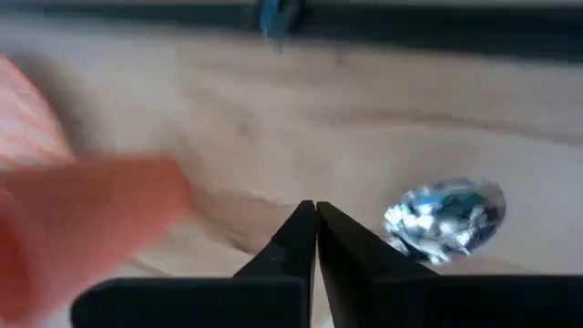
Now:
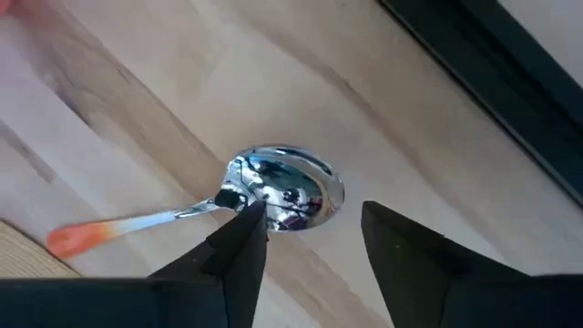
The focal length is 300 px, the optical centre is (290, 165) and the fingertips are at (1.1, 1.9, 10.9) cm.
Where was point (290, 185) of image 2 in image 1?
[463, 209]
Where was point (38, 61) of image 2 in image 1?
[212, 231]
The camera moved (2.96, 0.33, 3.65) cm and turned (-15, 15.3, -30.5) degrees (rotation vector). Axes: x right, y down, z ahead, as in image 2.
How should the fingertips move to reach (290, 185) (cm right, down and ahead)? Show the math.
In image 1: (463, 209)
Lens distortion: small
With the camera's turn undone = (463, 209) rotated by (15, -15.3, 30.5) degrees = (348, 185)
Disparity in x = 348 - 290 = 58 px
Pixels from centre = 348 - 290 = 58 px
Depth = (focal length * move right - pixels from centre * move ahead) / disparity = (300 * 2.96 - 58 * 3.65) / 58 = (888 - 211.7) / 58 = 676.3 / 58 = 11.7 cm
Right of the camera = (x - centre x) * depth / focal length = (290 - 290) * 11.7 / 300 = 0.0 cm
Down from the camera = (y - centre y) * depth / focal length = (185 - 165) * 11.7 / 300 = 0.8 cm
Offset = (right, down, depth) - fingertips = (0.0, 0.8, 11.7) - (1.1, 1.9, 10.9) = (-1.1, -1.1, 0.8) cm
Between the fingers? maybe
